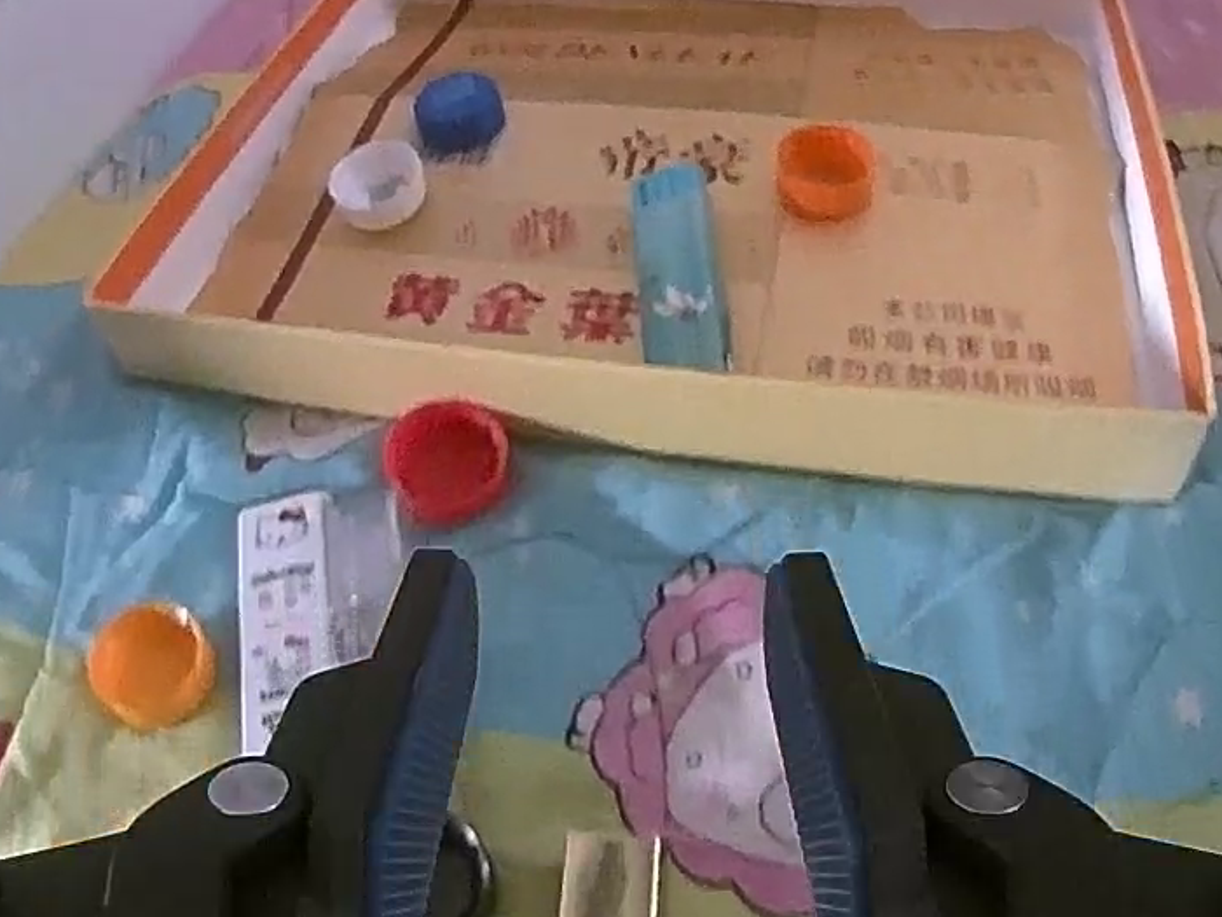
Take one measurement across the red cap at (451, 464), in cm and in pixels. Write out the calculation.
Real span ≈ 3.2 cm
Edge pixels: (381, 464), (512, 464)
Apparent span = 512 - 381 = 131 px
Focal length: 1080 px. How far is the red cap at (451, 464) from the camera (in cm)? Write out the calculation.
Depth = focal length · real span / apparent span = 1080 · 3.2 / 131 = 26.4 cm
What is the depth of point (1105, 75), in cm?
35.1
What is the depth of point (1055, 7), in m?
0.379
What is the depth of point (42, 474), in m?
0.278
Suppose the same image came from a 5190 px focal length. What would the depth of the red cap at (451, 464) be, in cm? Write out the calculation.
Depth = focal length · real span / apparent span = 5190 · 3.2 / 131 = 126.8 cm
